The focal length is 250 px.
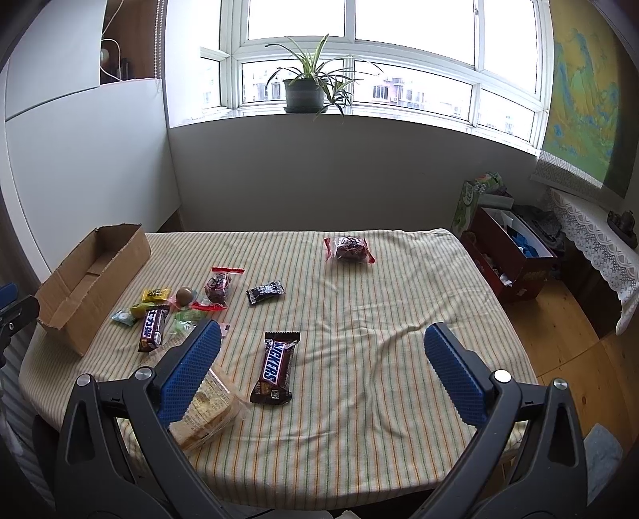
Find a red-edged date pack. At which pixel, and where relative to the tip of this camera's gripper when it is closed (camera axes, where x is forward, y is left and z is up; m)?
(219, 288), offset (0.171, 0.134, -0.010)

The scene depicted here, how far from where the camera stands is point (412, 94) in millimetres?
1263

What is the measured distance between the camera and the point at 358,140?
733 mm

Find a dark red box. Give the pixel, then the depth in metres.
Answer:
[515,256], 0.543 metres

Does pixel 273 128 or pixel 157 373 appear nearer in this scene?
pixel 157 373

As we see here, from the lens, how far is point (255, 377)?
229mm

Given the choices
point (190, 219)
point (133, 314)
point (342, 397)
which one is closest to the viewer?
point (342, 397)

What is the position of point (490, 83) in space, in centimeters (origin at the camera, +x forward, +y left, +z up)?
(108.3, -117.1, 116.4)

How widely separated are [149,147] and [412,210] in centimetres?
96.3

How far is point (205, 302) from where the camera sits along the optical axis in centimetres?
30.9

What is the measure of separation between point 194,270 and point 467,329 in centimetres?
41.6

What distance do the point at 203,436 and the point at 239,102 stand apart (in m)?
1.604

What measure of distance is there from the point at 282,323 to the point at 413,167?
0.723 m

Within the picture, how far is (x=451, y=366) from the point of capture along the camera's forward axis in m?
0.076

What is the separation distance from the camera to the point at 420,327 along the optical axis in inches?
11.20

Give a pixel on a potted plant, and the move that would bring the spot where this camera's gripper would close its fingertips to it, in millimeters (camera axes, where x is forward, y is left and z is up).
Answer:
(306, 94), offset (527, 48, 531)

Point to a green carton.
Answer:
(475,200)

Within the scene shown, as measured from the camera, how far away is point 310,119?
693 mm

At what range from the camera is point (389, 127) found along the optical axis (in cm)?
70.4

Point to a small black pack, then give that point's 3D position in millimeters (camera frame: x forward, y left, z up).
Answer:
(266,292), at (322, 74, -54)

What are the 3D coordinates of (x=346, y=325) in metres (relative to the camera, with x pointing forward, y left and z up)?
(0.291, -0.031, -0.090)

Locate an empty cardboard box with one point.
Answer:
(86, 280)

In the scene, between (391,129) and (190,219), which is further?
(190,219)
